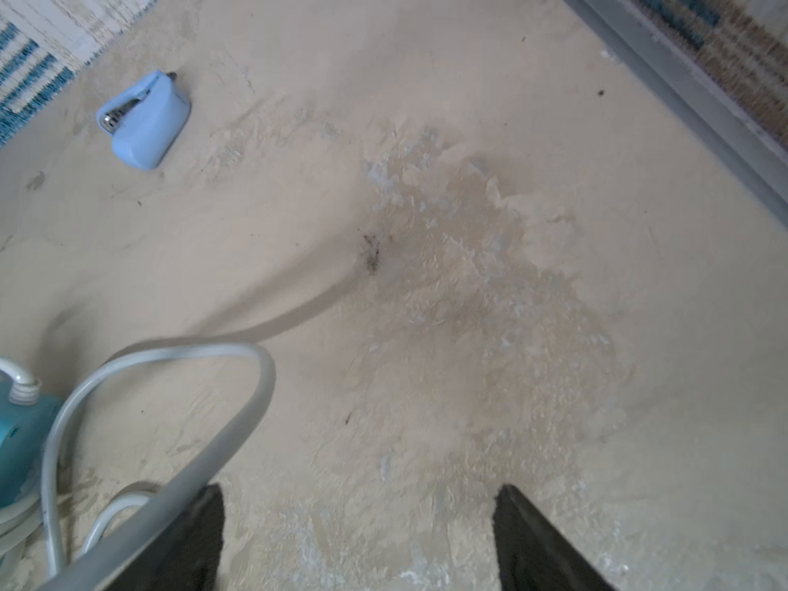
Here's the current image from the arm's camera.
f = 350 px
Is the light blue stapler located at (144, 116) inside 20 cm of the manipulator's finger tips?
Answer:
No.
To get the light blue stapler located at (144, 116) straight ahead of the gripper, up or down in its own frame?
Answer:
Up.
